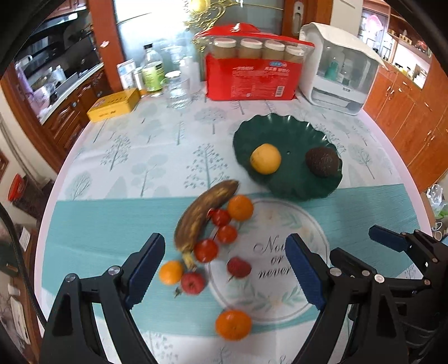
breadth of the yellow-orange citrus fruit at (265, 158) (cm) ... 5.5
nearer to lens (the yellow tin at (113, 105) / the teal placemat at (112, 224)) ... teal placemat
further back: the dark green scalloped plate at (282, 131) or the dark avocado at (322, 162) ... dark green scalloped plate
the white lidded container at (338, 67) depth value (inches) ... 14.7
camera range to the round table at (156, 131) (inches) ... 15.4
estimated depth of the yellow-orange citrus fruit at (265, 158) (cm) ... 27.9
